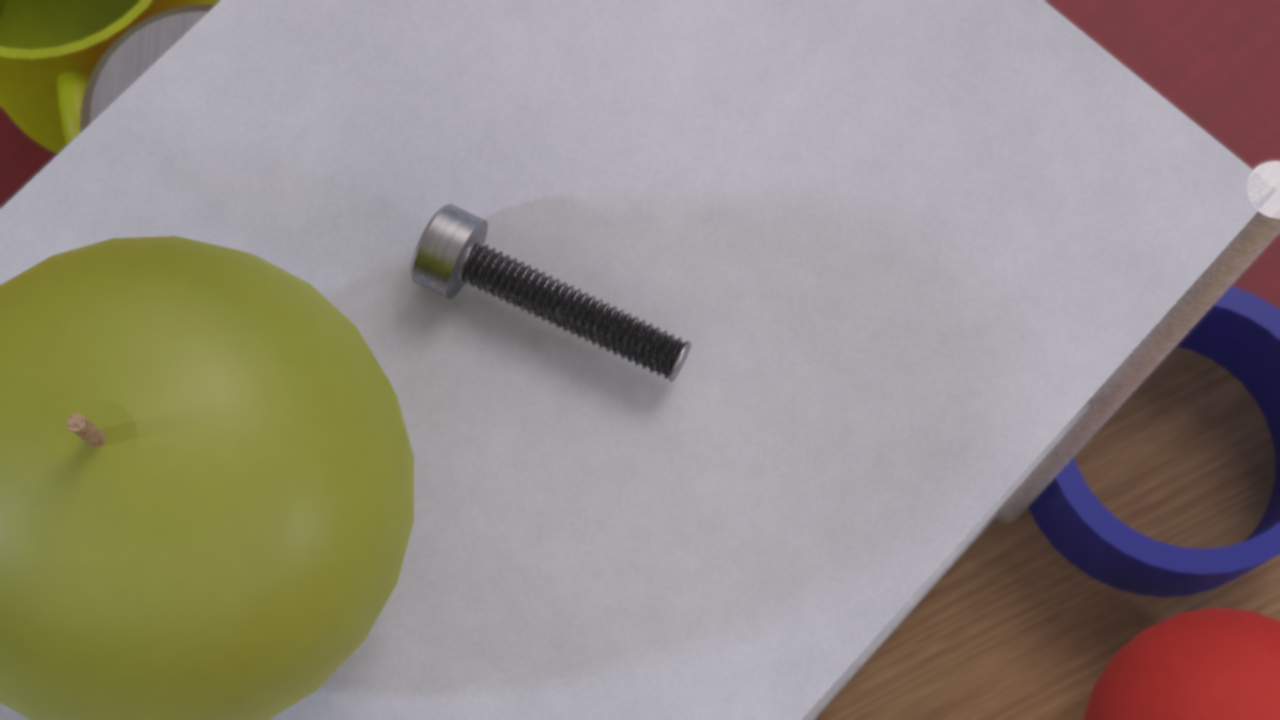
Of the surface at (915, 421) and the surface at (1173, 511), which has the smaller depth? Pretty sure it's the surface at (915, 421).
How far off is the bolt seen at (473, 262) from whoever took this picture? Close to 352 millimetres.
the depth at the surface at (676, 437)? Its depth is about 355 millimetres.
